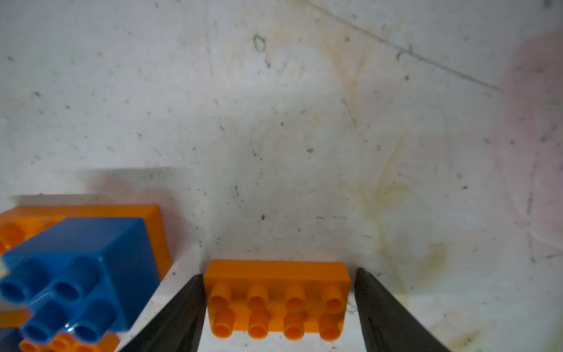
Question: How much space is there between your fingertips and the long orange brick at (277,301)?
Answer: approx 0.8 centimeters

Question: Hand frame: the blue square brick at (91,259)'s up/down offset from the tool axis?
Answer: 4.0 centimeters up relative to the gripper axis.

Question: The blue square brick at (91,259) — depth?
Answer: It's about 5.9 centimeters away.

